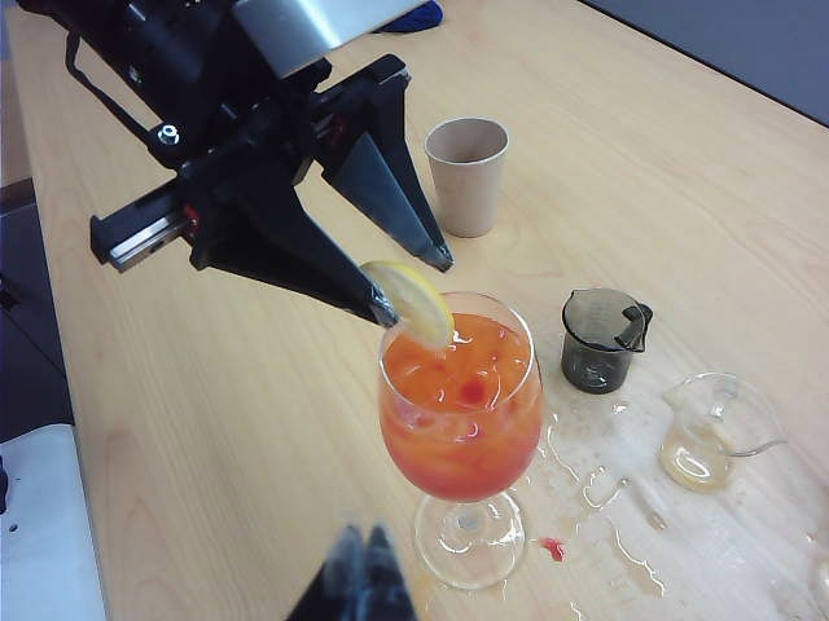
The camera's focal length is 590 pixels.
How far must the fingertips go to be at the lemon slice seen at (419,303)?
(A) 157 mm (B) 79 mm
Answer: (A) 157 mm
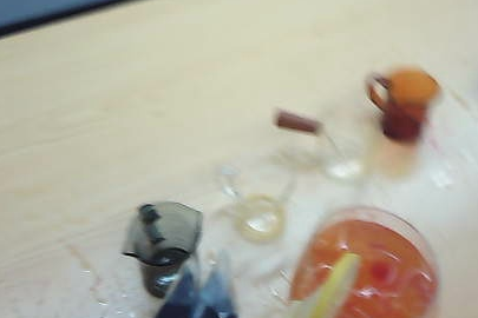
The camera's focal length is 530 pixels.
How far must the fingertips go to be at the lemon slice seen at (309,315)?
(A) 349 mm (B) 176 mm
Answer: (B) 176 mm
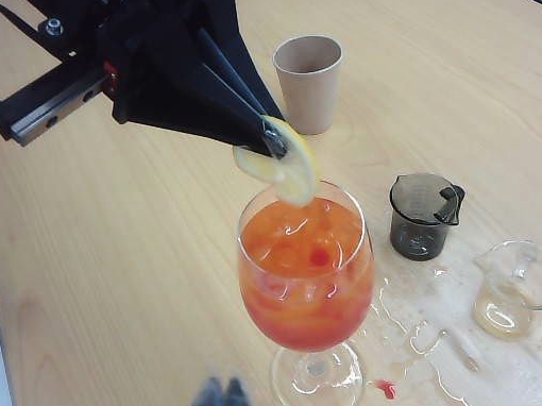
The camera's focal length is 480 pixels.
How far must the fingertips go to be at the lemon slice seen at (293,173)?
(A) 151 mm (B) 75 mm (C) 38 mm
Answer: (A) 151 mm
